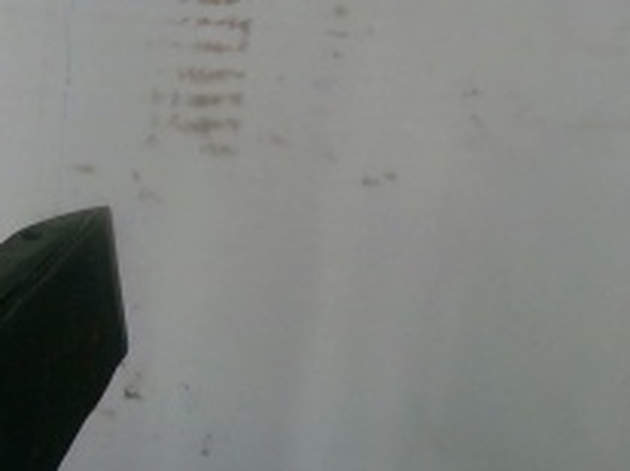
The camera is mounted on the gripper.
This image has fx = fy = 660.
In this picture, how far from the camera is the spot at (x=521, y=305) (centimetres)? 29.8 centimetres.
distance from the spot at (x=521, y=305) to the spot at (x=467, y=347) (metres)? 0.032 metres.
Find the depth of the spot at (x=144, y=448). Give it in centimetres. 30.5 centimetres.
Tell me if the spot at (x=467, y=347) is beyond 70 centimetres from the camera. No.
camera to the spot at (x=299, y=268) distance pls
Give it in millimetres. 296 millimetres.
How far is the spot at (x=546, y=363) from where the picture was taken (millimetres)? 301 millimetres.
